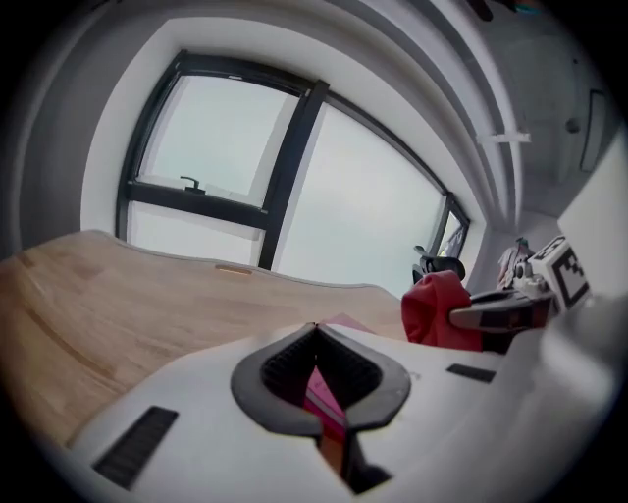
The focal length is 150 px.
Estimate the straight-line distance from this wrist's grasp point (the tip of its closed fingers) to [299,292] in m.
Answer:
0.342

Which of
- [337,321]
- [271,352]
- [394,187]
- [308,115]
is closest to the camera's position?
[271,352]

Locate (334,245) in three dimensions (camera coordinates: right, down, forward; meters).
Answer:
(0.136, -0.035, 0.990)

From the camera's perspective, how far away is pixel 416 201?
1.130 meters

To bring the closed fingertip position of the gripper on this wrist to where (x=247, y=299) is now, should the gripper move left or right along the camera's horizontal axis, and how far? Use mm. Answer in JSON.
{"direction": "left", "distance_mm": 166}

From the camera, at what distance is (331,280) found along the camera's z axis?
1057mm

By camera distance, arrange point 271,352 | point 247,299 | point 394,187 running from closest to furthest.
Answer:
point 271,352 < point 247,299 < point 394,187

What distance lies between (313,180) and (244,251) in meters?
0.588

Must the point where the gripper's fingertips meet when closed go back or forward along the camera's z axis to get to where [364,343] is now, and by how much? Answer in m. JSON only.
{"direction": "back", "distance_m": 0.033}

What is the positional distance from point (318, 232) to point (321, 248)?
10.7 centimetres

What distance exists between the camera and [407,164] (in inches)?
39.70

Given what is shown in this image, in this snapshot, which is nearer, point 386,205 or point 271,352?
point 271,352

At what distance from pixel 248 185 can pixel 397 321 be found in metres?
0.928

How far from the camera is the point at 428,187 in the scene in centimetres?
114.1

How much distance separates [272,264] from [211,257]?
14.34 inches

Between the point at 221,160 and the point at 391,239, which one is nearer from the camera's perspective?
the point at 221,160

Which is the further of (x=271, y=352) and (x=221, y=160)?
(x=221, y=160)

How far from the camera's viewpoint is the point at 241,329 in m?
0.235

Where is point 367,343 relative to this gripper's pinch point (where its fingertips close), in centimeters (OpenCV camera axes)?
(2.4, 0.1, -3.4)

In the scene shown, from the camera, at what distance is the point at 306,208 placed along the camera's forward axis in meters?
0.877

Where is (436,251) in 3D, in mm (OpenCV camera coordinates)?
(1303, 18, 1322)

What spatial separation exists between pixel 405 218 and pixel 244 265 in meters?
1.249

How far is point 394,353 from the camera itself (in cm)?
6.2

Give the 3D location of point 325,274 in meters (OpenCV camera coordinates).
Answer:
(0.080, 0.171, 1.031)

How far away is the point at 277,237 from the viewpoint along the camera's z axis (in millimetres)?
773

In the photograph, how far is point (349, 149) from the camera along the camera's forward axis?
85.2 cm

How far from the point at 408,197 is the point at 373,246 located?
0.535 meters
